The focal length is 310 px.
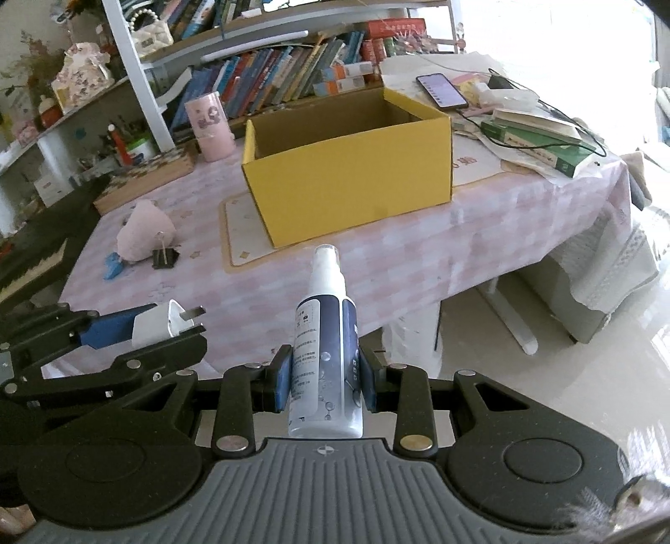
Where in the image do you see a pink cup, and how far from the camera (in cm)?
(209, 125), 63.9 cm

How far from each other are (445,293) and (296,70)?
0.768 m

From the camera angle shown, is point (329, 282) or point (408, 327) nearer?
point (329, 282)

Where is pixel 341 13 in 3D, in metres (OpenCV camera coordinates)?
(0.061, -0.891, 0.767)

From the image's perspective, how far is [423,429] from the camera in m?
0.060

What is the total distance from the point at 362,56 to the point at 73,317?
1020 mm

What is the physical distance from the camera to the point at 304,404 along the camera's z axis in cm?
10.8

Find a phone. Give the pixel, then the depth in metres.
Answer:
[441,90], 0.616 metres

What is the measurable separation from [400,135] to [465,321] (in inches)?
38.60

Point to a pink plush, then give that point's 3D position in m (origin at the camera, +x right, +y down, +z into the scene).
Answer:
(144, 232), at (-0.268, -0.069, 0.411)

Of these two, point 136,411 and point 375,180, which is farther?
point 375,180

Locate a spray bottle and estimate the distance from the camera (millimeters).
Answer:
[324, 356], 123 millimeters

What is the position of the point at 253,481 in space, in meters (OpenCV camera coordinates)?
(-0.012, 0.035, 0.044)

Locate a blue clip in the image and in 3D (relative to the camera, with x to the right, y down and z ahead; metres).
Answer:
(112, 265), at (-0.347, -0.021, 0.431)

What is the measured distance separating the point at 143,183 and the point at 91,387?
0.729 metres

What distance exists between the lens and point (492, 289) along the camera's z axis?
1.147 meters

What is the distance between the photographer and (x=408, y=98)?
0.391m

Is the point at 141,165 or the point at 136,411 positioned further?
the point at 141,165

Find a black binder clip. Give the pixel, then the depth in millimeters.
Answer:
(166, 257), 415 millimeters

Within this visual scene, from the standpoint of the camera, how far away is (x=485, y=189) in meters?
0.400

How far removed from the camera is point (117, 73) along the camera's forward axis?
0.600m

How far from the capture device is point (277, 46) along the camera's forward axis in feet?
2.380

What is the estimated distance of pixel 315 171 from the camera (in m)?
0.327
